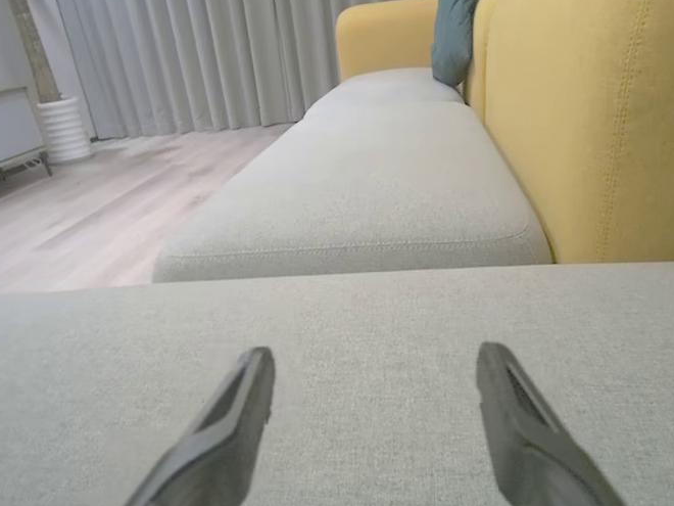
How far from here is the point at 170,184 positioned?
8.355 ft

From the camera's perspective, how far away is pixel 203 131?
400.5 centimetres

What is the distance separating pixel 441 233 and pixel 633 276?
271mm

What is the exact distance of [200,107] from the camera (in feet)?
13.063

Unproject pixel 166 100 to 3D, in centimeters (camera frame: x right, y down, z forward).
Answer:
(-125.9, -111.7, 399.4)

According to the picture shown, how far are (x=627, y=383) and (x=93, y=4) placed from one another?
4.363 meters

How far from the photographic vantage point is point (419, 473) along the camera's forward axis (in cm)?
23.9

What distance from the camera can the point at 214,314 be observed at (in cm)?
43.1

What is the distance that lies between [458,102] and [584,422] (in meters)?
1.583

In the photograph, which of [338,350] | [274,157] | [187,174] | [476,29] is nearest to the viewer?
[338,350]

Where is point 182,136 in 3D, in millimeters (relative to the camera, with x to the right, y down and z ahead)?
(-1130, -841, 3907)

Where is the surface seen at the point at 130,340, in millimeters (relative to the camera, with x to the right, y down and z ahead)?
(-165, 71, 407)

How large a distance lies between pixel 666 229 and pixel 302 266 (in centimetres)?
42.9

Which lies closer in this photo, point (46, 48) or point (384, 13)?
point (384, 13)

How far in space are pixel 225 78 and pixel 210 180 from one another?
1617mm

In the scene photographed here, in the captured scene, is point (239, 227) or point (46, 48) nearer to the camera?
point (239, 227)

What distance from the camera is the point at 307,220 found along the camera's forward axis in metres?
0.715

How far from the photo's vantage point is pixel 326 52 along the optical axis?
3.726m

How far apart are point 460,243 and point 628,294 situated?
27.5 centimetres

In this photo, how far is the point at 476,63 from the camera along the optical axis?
1694mm

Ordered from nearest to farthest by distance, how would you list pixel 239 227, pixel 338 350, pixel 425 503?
pixel 425 503
pixel 338 350
pixel 239 227

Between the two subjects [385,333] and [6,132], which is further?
[6,132]

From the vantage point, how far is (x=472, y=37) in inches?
67.61
